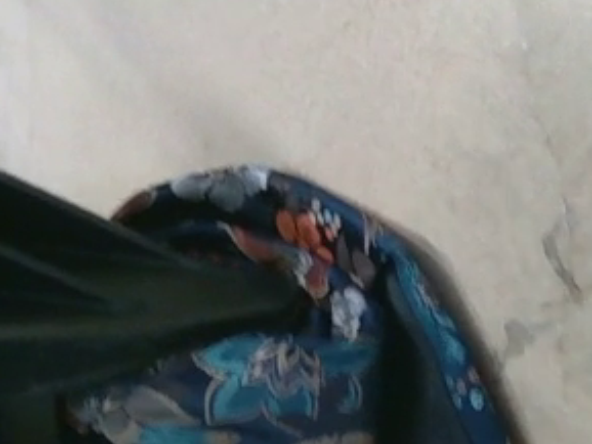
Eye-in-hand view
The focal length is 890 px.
Input: For the log: distance between the spot at pixel (490, 318) and the spot at pixel (427, 142)? (Unit: inches)
Output: That's roughly 1.4 inches.
Input: Which is nearer to the camera, would you say: the spot at pixel (371, 309) or the spot at pixel (277, 21)?
Output: The spot at pixel (371, 309).
Input: For this image, determine the depth of the spot at pixel (54, 144). (Unit: inches)
Output: 15.5 inches, roughly.
